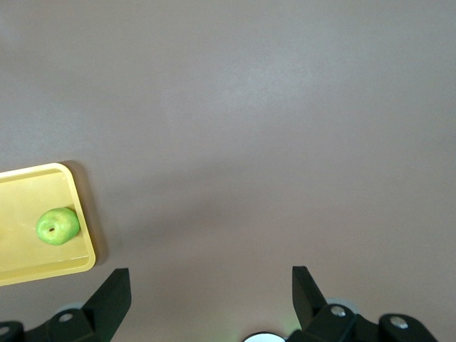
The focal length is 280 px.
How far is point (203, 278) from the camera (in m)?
0.679
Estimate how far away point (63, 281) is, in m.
0.685
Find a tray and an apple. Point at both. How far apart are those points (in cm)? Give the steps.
Tray: at (33, 190), depth ≈ 63.5 cm
Apple: at (58, 226), depth ≈ 57.9 cm
Gap in the image plane ≈ 11.6 cm
Depth gap = 63.5 − 57.9 = 5.6 cm
Total distance = √(gap in the image plane² + depth gap²) = √(11.6² + 5.6²) = 12.9 cm
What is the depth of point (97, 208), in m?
0.649
